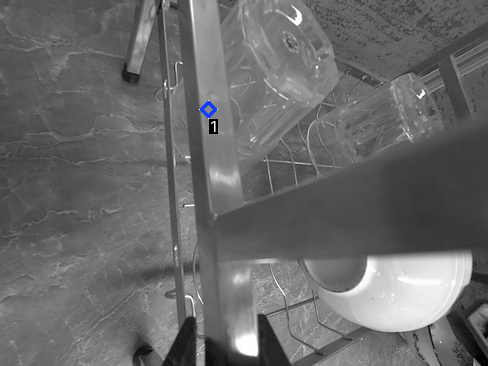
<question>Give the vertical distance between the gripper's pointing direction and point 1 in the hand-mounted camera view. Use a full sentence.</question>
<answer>From the hand camera's perspective, point 1 is offset from the gripper centerline by 2.9 inches up.</answer>
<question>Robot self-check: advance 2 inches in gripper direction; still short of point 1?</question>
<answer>No.</answer>
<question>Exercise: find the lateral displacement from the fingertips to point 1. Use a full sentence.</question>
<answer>Measured sideways from the fingers, the position of point 1 is 0.2 inches left.</answer>
